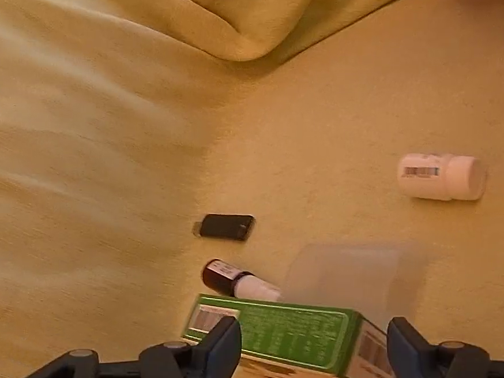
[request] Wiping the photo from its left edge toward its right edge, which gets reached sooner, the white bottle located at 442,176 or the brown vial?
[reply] the brown vial
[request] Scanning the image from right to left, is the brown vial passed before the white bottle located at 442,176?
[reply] no
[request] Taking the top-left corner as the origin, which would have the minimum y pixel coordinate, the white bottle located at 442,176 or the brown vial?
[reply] the white bottle
